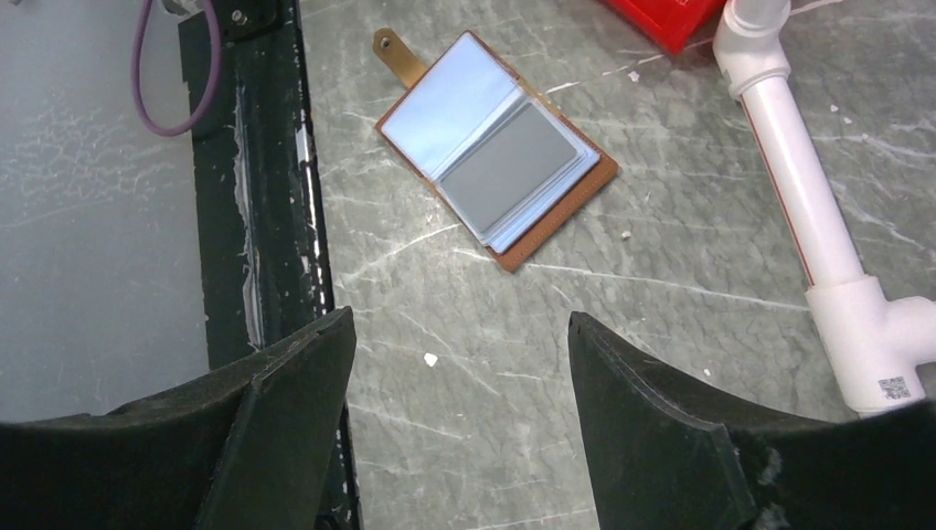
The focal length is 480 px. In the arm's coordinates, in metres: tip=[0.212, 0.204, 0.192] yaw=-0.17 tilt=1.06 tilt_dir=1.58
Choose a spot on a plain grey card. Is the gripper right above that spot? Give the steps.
Plain grey card: pixel (521, 155)
Going straight down, the gripper lands at: (550, 333)
Offset right in the picture ≈ -0.015 m
Offset up in the picture ≈ 0.122 m
Picture right, in the arm's axes = (cos(yaw), sin(yaw)) = (cos(-0.17), sin(-0.17)) = (0.986, -0.169)
Picture up, in the arm's axes = (-sin(yaw), cos(yaw)) = (0.169, 0.986)
Move = offset right · picture right + offset up · picture up = -0.015 · (0.986, -0.169) + 0.122 · (0.169, 0.986) = (0.006, 0.123) m
Target = tip + move = (0.212, 0.204) + (0.006, 0.123) = (0.218, 0.327) m
Distance to move = √(0.006² + 0.123²) = 0.123 m
Lined up (within 0.02 m)? 0.123 ≥ 0.02, so no
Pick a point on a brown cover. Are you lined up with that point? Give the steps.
Brown cover: pixel (391, 50)
Going straight down, the gripper lands at: (550, 333)
Offset right in the picture ≈ -0.110 m
Offset up in the picture ≈ 0.211 m
Picture right, in the arm's axes = (cos(yaw), sin(yaw)) = (cos(-0.17), sin(-0.17)) = (0.986, -0.169)
Picture up, in the arm's axes = (-sin(yaw), cos(yaw)) = (0.169, 0.986)
Move = offset right · picture right + offset up · picture up = -0.110 · (0.986, -0.169) + 0.211 · (0.169, 0.986) = (-0.073, 0.227) m
Target = tip + move = (0.212, 0.204) + (-0.073, 0.227) = (0.139, 0.431) m
Distance to move = √((-0.073)² + 0.227²) = 0.238 m
Lined up (within 0.02 m)? 0.238 ≥ 0.02, so no
